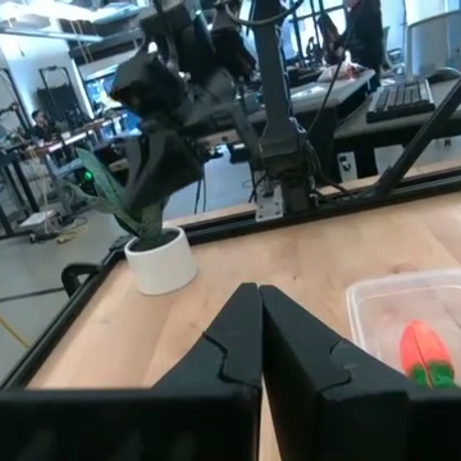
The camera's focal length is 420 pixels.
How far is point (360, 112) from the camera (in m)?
1.14
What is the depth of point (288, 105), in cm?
67.9
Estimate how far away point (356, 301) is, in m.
0.41
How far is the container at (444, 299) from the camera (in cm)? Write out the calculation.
Physical size ≈ 8.9 cm
Edge pixels: (453, 269), (453, 363)
Size in pixels = 363 − 269 = 94 px
Depth = focal length × physical size / size in pixels = 420 × 8.9 / 94 = 39.8 cm
